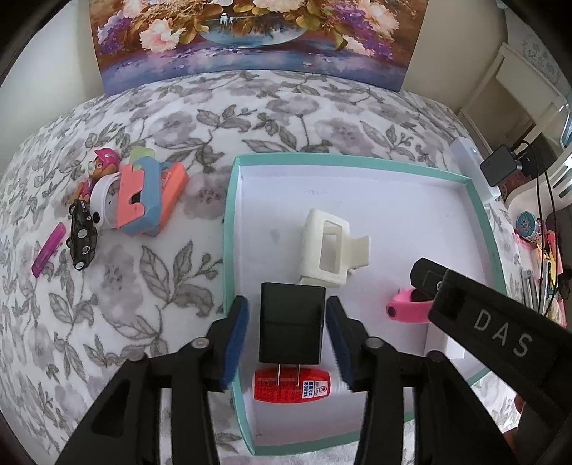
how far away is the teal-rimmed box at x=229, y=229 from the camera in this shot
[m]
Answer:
about 0.152m
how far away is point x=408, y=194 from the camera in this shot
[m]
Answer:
about 0.211m
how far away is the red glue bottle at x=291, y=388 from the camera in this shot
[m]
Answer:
about 0.122m
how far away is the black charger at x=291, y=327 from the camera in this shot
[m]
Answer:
about 0.125m
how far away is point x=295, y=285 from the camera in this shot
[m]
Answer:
about 0.134m
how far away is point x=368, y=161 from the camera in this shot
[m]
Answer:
about 0.189m
